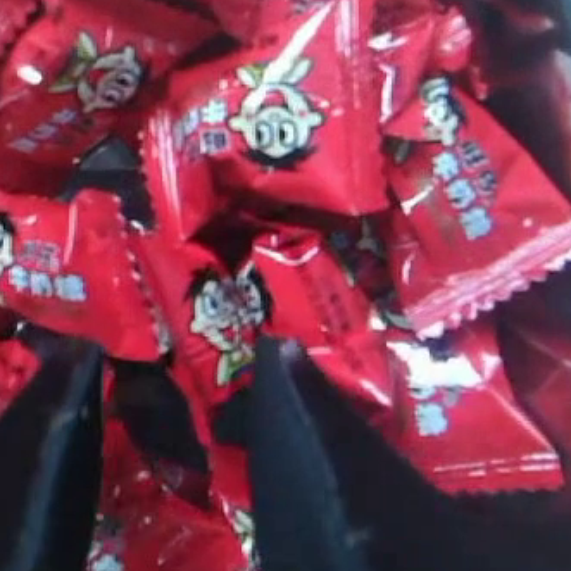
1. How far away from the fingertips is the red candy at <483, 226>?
The red candy at <483, 226> is 53 mm away.
